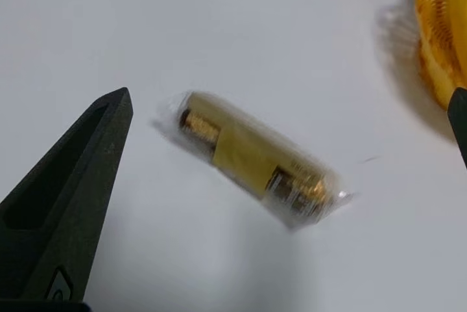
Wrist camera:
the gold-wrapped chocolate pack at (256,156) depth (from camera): 25.0 cm
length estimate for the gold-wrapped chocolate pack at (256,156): 11.2 cm
